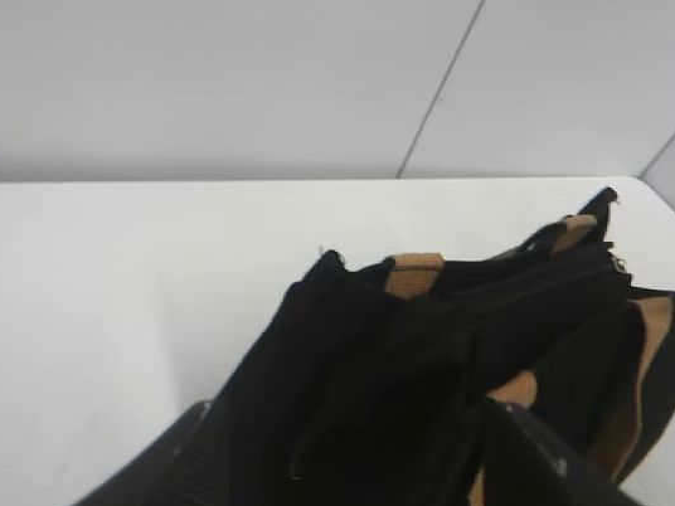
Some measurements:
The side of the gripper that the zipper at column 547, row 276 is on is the right.
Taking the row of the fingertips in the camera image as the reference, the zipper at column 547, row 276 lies above it.
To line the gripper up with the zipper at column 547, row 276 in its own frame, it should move 8.5 cm right and 2.0 cm down.
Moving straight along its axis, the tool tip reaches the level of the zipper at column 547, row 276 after 15.8 cm.
